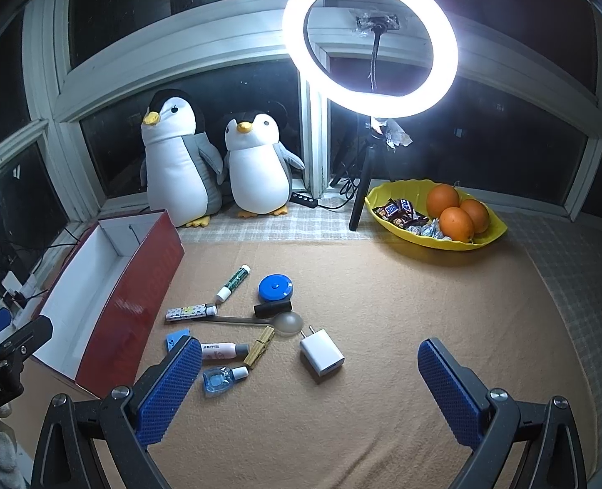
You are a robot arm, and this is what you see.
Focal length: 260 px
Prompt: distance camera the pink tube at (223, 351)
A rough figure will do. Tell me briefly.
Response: The depth is 0.29m.

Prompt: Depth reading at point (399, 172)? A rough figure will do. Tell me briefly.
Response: It's 0.57m away.

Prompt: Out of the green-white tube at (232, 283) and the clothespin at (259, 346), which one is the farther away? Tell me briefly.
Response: the green-white tube

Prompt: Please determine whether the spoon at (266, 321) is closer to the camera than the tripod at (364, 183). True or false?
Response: true

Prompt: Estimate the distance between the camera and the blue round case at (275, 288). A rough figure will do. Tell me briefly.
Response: 0.37m, roughly.

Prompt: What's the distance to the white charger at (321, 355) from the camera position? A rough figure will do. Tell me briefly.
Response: Roughly 0.28m from the viewpoint.

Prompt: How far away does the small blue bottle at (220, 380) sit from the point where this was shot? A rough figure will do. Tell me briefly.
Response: It's 0.27m away.

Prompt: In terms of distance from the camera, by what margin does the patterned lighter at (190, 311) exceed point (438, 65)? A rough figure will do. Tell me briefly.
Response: The gap is 0.11m.

